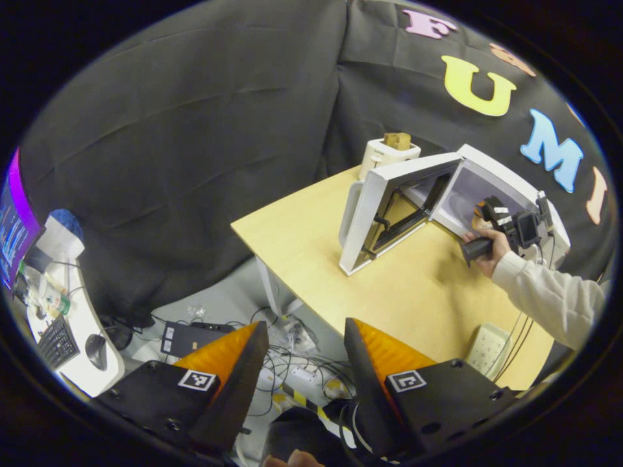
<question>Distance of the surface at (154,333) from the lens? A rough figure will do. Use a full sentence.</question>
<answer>The surface at (154,333) is at a depth of 98 centimetres.</answer>
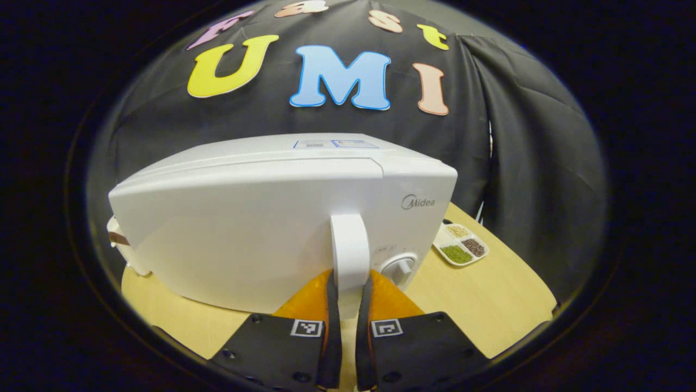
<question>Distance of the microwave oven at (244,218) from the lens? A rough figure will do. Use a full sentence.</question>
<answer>The microwave oven at (244,218) is at a depth of 11 centimetres.</answer>
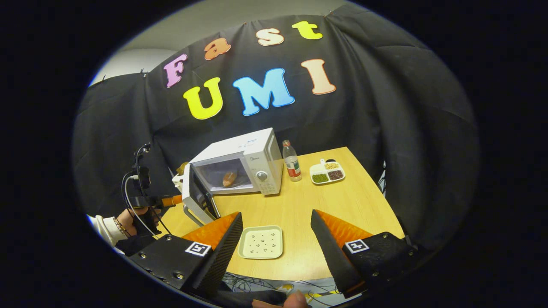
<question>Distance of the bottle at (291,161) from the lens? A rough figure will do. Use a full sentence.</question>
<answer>The bottle at (291,161) is at a depth of 60 centimetres.</answer>
